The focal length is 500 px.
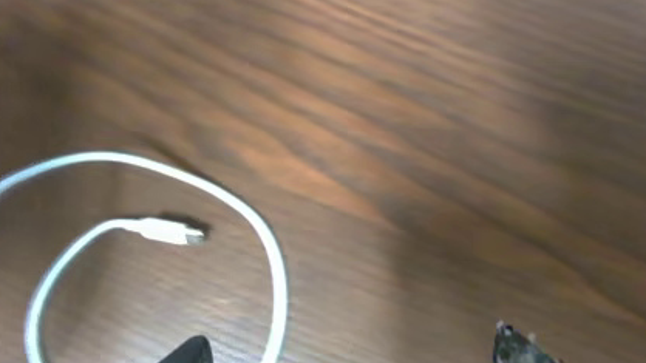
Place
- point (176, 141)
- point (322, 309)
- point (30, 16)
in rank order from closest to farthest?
point (322, 309), point (176, 141), point (30, 16)

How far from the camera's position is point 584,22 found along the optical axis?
22.7 centimetres

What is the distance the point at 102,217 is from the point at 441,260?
0.475 ft

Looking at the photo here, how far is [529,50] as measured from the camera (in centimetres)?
22.5

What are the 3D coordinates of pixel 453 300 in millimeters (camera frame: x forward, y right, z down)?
(197, 53, 48)

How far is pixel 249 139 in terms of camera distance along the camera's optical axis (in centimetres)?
22.3

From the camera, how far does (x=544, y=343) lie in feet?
0.621

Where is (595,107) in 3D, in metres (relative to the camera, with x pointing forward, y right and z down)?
(0.215, 0.119, -0.032)

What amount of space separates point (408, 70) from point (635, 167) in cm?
10.5

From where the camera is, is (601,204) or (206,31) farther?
(206,31)

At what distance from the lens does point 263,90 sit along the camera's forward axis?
0.753 ft

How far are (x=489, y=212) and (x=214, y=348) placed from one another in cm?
12.5

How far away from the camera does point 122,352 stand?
20.2 centimetres

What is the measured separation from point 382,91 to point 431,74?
0.077ft

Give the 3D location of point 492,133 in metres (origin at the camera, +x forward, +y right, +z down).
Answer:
(0.215, 0.073, -0.021)

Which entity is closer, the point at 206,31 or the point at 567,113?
the point at 567,113

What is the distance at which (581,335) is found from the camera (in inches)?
7.44

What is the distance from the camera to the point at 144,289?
8.20 inches

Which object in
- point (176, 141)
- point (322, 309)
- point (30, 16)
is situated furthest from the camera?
point (30, 16)

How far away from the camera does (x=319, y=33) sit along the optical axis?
23.6cm

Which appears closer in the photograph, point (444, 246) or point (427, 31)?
point (444, 246)

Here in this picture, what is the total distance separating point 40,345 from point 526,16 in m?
0.254

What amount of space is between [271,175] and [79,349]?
0.106 metres
